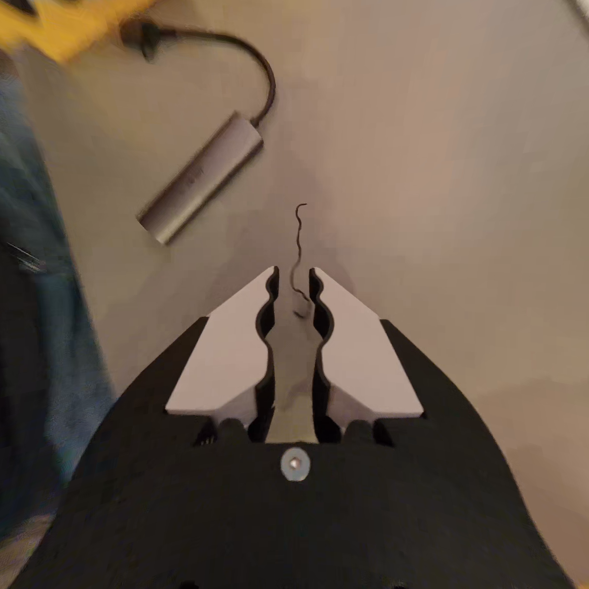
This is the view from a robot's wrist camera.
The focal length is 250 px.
I'm wondering how far the surface at (94, 396) is from the surface at (11, 561).

19 cm

I'm wondering how far the surface at (158, 248) is from the surface at (388, 568).

22 cm

I'm wondering how far the surface at (9, 251) is from the surface at (101, 124).

14 cm

